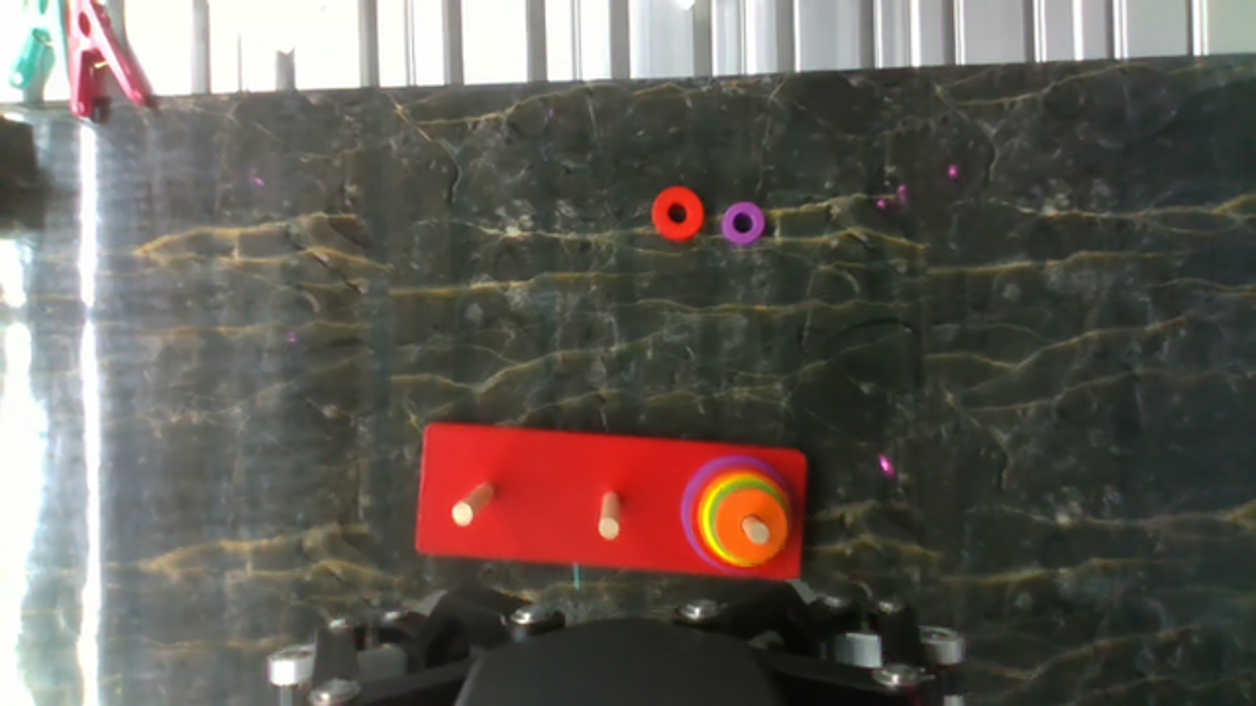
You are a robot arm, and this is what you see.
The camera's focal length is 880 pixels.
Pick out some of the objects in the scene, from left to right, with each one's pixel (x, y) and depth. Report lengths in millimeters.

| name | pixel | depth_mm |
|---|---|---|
| green clothespin | [44, 46] | 413 |
| red clothespin | [95, 46] | 408 |
| red wooden peg board | [550, 485] | 414 |
| red ring | [662, 220] | 418 |
| orange ring | [736, 506] | 370 |
| purple ring | [754, 212] | 417 |

